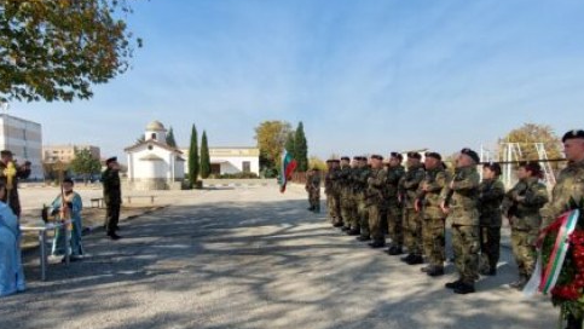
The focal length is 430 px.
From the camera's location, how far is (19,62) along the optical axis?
8.56m

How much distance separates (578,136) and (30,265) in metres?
8.03

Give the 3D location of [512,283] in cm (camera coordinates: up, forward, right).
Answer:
(-174, 626, 316)

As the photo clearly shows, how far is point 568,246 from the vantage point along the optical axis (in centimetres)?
356

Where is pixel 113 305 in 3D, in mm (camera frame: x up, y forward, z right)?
(-1713, 4946, -2173)

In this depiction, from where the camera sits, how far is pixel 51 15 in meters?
7.91

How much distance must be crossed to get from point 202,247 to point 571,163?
689 centimetres

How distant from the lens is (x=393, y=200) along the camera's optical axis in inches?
339

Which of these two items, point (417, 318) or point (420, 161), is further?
point (420, 161)

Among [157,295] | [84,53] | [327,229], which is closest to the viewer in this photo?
[157,295]

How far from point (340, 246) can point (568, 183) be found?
18.3 ft

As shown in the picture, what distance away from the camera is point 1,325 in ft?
13.7

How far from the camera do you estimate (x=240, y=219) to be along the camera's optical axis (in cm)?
1482

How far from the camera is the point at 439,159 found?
7.09 m

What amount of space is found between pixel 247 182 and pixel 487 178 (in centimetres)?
5256

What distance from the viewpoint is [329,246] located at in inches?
373

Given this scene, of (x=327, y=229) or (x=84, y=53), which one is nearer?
(x=84, y=53)

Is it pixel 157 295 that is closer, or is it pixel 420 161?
pixel 157 295

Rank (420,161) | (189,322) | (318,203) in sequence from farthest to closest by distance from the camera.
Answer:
(318,203), (420,161), (189,322)

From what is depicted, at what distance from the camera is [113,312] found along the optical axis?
4675mm

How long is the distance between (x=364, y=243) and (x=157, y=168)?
31493 mm

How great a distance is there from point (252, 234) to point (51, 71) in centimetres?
606

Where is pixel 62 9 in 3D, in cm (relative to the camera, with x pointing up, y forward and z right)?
(297, 828, -445)
